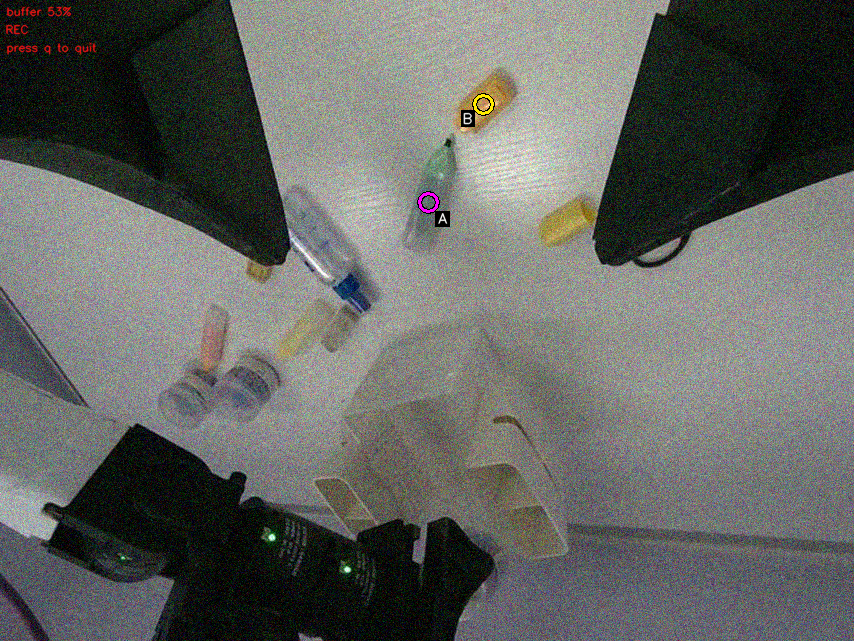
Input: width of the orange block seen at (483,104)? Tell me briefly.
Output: 25 millimeters, roughly.
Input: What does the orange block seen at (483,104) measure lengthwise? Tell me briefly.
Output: That's around 49 millimeters.
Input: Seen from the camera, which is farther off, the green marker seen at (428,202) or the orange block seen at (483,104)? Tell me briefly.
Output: The green marker, it's more distant.
